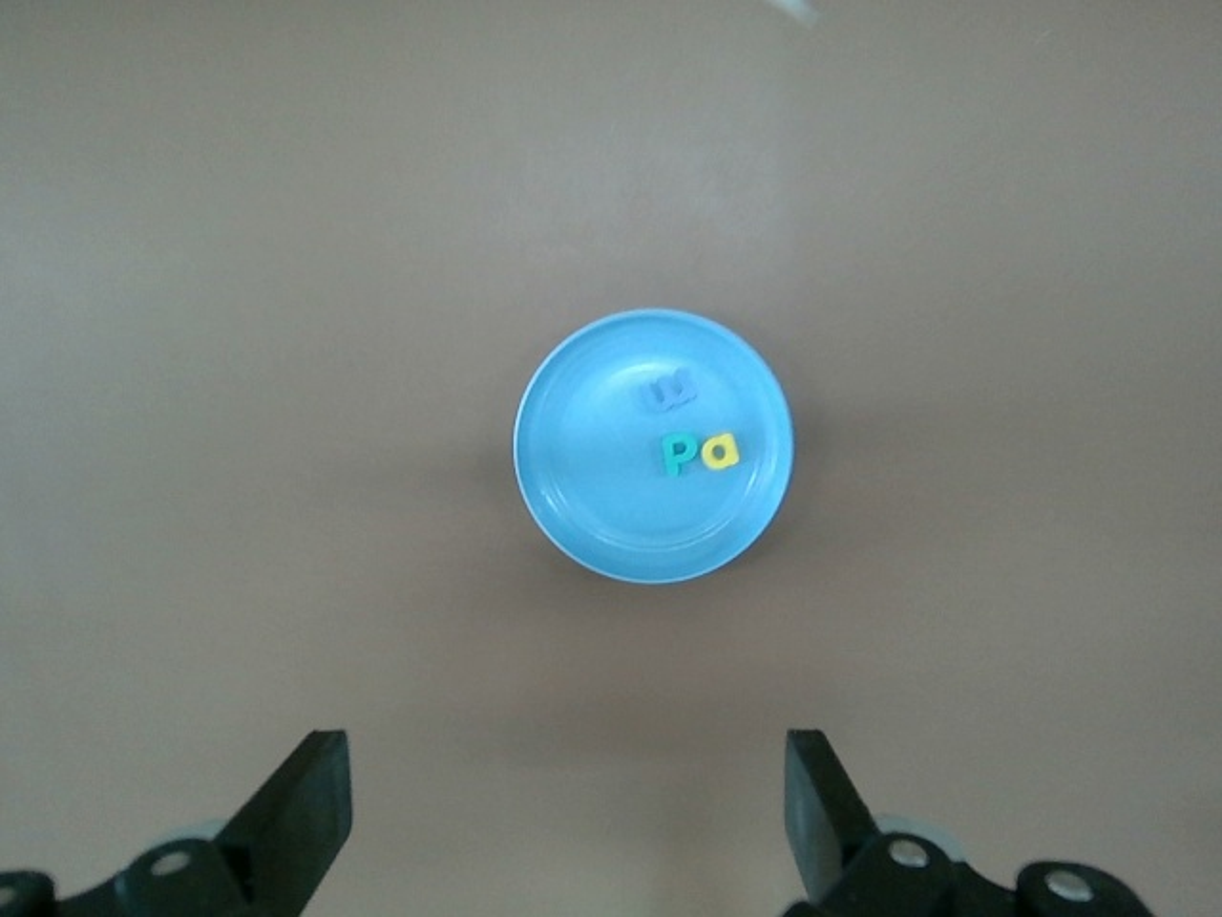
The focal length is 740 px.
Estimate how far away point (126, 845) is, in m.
0.643
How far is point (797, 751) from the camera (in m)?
0.141
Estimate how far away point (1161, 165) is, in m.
0.491
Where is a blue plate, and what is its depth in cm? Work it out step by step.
Location: (655, 430)
Opposite edges: (514, 446), (793, 446)
Span in pixels = 793 - 514 = 279 px
Physical span: about 19.7 cm
Depth = focal length * physical span / span in pixels = 740 * 19.7 / 279 = 52.3 cm
